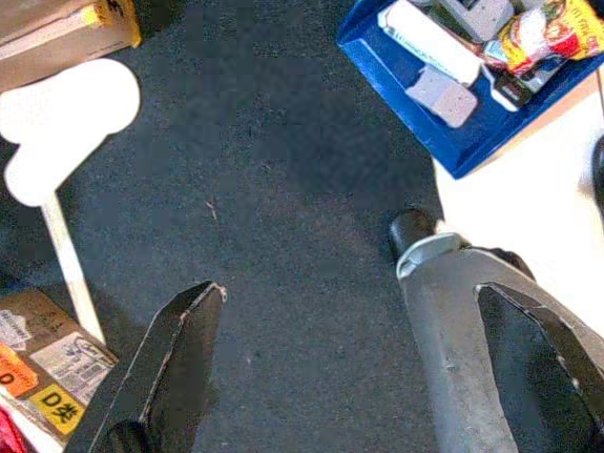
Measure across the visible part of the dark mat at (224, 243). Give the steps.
Real size ≈ 52.2 cm
Endpoints: (75, 245), (385, 241)
Apparent size = √((385 − 75)² + (245 − 241)²) = 310 px
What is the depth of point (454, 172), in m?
0.599
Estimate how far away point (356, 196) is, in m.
0.634
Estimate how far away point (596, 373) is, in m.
0.072
